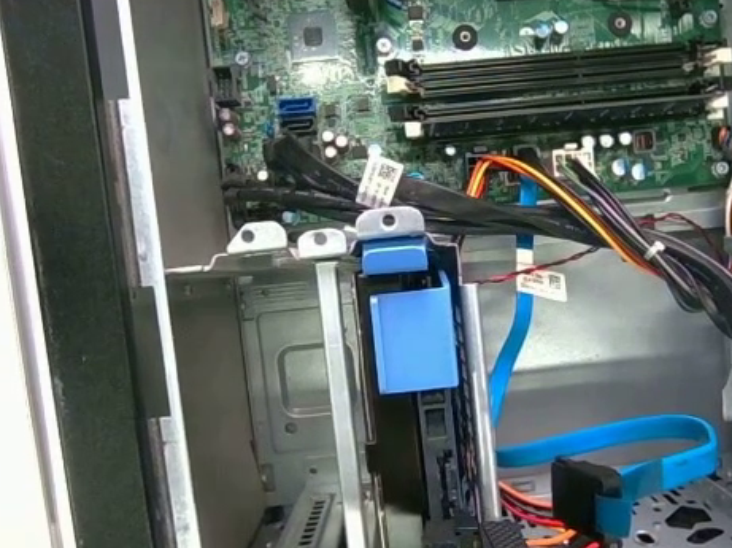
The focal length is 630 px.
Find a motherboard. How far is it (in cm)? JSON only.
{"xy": [429, 45], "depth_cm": 29.8}
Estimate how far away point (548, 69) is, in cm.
29.6
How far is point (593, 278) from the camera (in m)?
0.326
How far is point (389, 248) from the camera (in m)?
0.158
